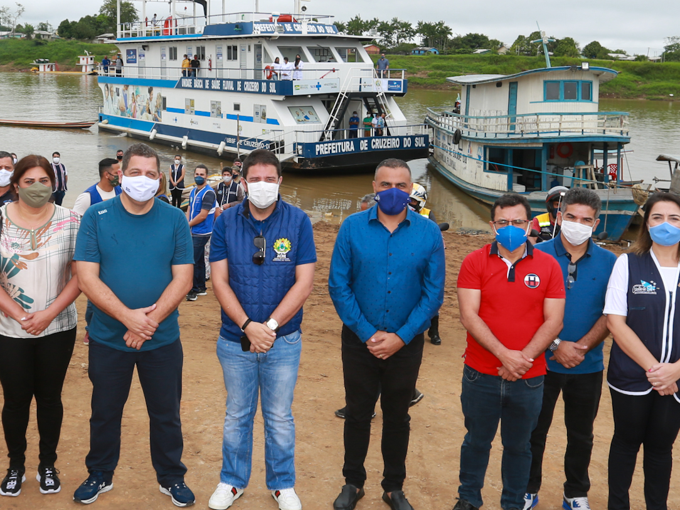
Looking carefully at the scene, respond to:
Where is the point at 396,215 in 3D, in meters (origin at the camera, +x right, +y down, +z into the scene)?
(0.28, -0.20, 3.81)

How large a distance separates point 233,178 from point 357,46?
17075 millimetres

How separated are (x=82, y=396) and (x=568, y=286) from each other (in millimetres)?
3503

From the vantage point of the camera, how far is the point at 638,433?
3880mm

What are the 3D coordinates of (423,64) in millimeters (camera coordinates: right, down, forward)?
(7959, -18902, 74196)

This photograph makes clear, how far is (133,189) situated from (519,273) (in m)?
1.96

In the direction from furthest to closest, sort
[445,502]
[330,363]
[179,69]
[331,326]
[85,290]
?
[179,69], [331,326], [330,363], [445,502], [85,290]

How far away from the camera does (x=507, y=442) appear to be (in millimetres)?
3859

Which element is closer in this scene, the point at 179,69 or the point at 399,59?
the point at 179,69

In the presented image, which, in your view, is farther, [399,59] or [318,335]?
[399,59]

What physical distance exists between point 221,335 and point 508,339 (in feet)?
4.81

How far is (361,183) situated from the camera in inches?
987

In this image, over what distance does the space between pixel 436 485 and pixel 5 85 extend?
6787cm

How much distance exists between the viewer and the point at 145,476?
405 centimetres

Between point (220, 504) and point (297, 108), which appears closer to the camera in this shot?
point (220, 504)

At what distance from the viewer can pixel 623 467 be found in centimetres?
392

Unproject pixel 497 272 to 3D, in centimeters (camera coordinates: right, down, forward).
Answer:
(77, 9, 376)

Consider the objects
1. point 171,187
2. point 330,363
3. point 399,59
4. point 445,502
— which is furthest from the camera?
point 399,59

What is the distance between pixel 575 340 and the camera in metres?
4.00

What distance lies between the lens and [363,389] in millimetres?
3876

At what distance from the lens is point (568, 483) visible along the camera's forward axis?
4.22 meters

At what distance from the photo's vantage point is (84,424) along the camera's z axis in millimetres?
4699

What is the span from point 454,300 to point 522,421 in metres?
5.75
